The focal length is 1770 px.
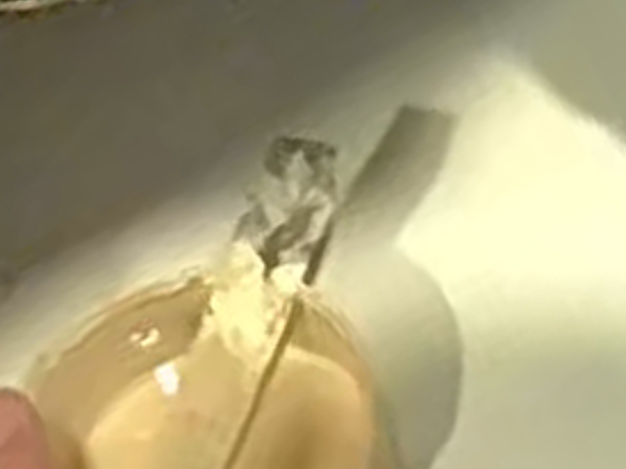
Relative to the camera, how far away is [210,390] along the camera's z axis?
43.5cm

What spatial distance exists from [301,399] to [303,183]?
0.06m

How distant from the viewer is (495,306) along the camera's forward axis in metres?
0.46

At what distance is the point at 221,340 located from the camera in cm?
43.1

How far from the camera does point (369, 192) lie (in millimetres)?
491

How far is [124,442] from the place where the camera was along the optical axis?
1.483 ft

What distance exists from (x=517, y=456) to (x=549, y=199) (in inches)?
2.88

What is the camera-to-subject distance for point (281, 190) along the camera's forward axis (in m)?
0.42

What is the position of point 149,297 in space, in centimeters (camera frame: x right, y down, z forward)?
(-4.0, 1.5, 43.8)

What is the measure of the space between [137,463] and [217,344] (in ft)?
0.13

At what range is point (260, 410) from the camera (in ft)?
1.44

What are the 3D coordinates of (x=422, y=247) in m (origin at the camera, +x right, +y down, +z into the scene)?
(0.029, 0.003, 0.475)

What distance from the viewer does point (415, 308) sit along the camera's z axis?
46.5 cm

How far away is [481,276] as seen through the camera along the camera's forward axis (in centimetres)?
46.5

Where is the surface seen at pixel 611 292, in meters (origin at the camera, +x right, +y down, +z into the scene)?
(0.077, 0.015, 0.453)

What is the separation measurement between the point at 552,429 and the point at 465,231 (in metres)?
0.06

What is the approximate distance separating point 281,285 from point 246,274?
1.0 cm
